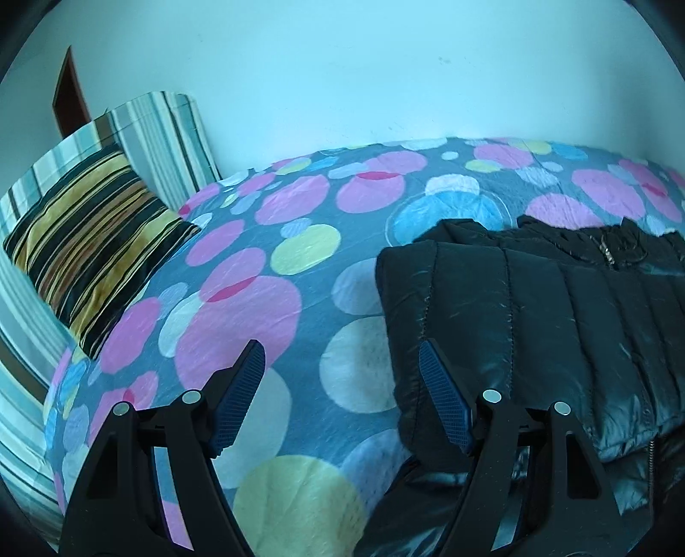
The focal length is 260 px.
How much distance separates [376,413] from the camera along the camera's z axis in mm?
173

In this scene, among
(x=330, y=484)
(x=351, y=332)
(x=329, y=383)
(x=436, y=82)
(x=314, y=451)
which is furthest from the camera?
(x=436, y=82)

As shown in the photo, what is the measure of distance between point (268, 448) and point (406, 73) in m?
0.691

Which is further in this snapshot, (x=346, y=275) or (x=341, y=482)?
(x=346, y=275)

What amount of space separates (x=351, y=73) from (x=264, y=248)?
1.568 feet

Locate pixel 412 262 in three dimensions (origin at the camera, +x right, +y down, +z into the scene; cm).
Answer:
(5.2, -1.1, 19.3)

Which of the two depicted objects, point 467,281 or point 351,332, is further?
point 351,332

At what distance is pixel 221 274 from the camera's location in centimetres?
37.5

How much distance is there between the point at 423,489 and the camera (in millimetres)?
106

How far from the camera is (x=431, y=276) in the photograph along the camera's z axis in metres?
0.179

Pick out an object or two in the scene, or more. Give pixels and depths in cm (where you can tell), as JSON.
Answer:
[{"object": "dotted cover", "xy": [257, 309], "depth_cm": 29.1}, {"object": "striped cushion", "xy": [90, 244]}, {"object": "black quilted puffer jacket", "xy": [535, 326]}, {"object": "striped headboard", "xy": [159, 137], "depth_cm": 58.4}]

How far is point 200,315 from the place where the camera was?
31.2cm

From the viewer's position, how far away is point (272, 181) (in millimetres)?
614

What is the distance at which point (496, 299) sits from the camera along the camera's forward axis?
0.149 metres

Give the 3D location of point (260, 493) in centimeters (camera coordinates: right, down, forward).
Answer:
(-6.0, 15.8, 13.7)

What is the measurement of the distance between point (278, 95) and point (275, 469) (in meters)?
0.786

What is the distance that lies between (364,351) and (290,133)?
0.676 meters

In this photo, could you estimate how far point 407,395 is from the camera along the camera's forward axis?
13.9 centimetres
